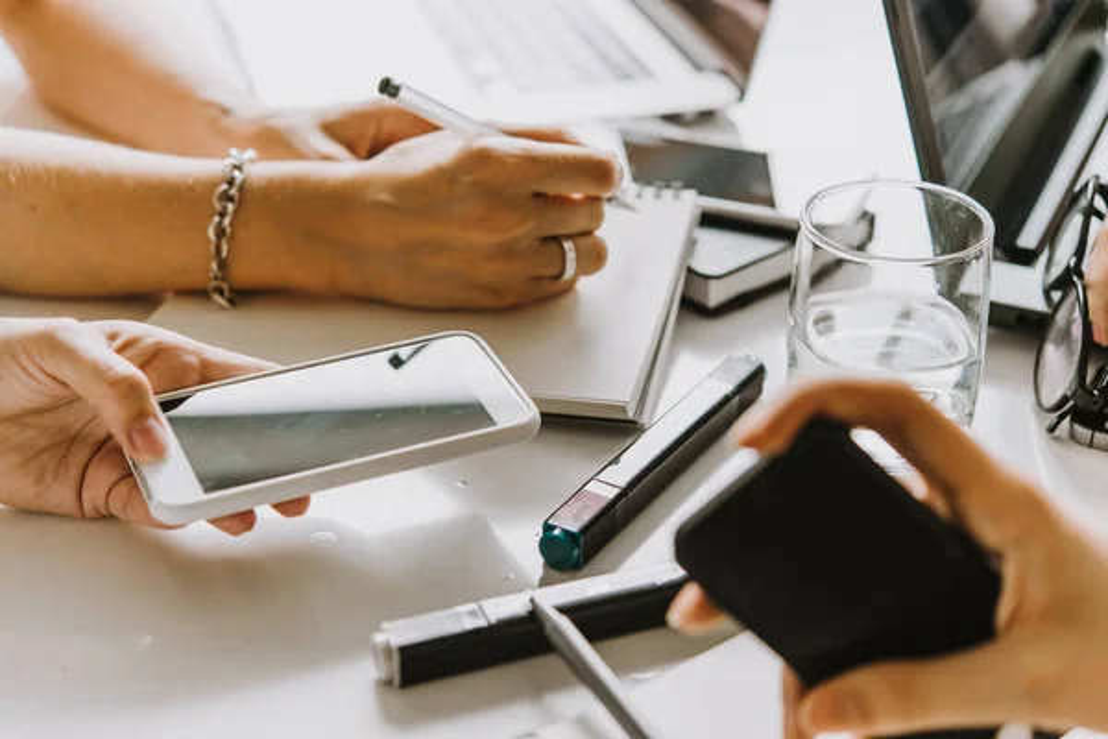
depth reading for the black marker near x=521, y=625 (mm): 574
the silver pen near x=451, y=119 distance to camera (mm): 730
farther object (the silver chain bracelet | the white smartphone near x=331, y=425): silver chain bracelet
